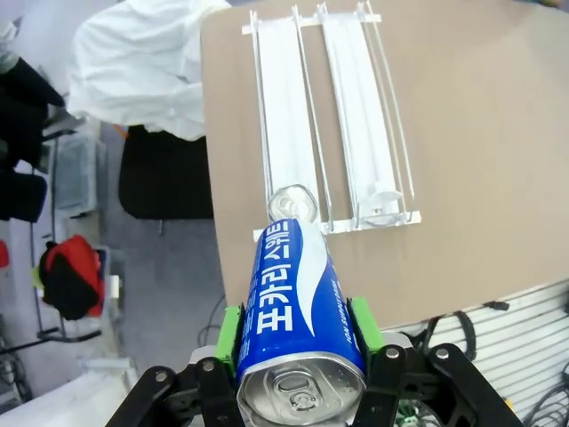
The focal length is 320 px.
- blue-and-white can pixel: (299, 302)
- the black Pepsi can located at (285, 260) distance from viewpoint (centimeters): Not in view
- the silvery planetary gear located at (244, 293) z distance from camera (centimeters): No silvery planetary gear in view
